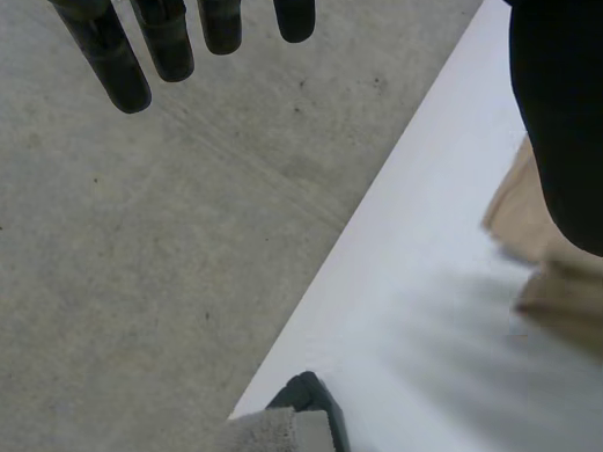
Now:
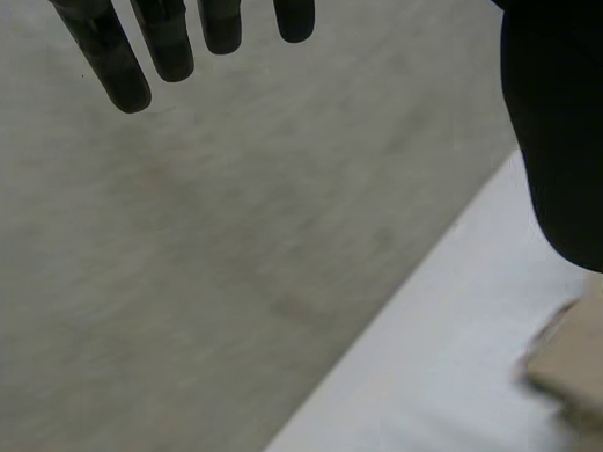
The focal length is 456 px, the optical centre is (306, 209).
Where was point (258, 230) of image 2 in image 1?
[253, 99]
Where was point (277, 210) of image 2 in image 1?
[267, 76]
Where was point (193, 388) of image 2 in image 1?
[226, 256]
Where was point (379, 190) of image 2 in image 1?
[366, 38]
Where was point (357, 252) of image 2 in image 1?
[354, 104]
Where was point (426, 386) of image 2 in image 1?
[434, 198]
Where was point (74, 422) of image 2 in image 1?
[128, 301]
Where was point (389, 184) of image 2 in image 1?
[376, 30]
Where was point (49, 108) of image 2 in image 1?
[15, 14]
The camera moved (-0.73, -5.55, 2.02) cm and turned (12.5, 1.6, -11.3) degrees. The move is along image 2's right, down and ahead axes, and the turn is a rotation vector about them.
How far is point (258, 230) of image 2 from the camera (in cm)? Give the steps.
Same point in image 1: (253, 99)
Lens distortion: small
Without the rotation = (253, 99) rotated by (-12.5, -1.6, 11.3) degrees = (254, 191)
Shift in y = 191 - 230 = -39 px
Pixels from centre = 191 - 209 = -18 px
Depth = (focal length × move down - pixels from centre × move ahead) / shift = (456 × (-5.55) - (-18) × 2.02) / (-39) = (-2530.8 - (-36.36)) / (-39) = -2494.44 / (-39) = 64.0 cm
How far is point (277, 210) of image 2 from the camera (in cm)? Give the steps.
Same point in image 1: (267, 76)
Lens distortion: small
Without the rotation = (267, 76) rotated by (-12.5, -1.6, 11.3) degrees = (272, 172)
Shift in y = 172 - 210 = -38 px
Pixels from centre = 172 - 209 = -37 px
Depth = (focal length × move down - pixels from centre × move ahead) / shift = (456 × (-5.55) - (-37) × 2.02) / (-38) = (-2530.8 - (-74.74)) / (-38) = -2456.06 / (-38) = 64.6 cm
